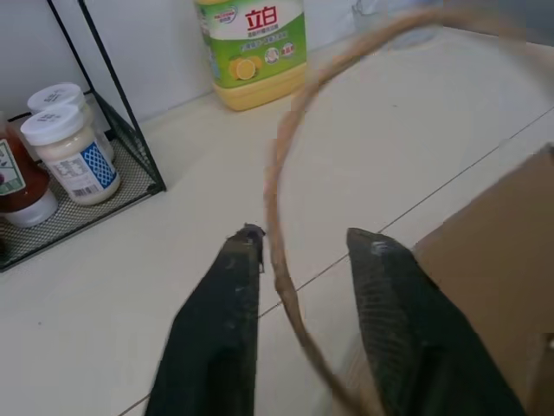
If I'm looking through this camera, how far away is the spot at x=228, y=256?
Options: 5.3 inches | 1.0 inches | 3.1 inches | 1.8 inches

3.1 inches

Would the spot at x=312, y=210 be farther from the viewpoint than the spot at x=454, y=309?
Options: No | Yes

Yes

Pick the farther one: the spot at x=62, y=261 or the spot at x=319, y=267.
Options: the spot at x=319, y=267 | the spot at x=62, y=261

the spot at x=62, y=261

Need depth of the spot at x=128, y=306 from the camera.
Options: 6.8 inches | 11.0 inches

11.0 inches

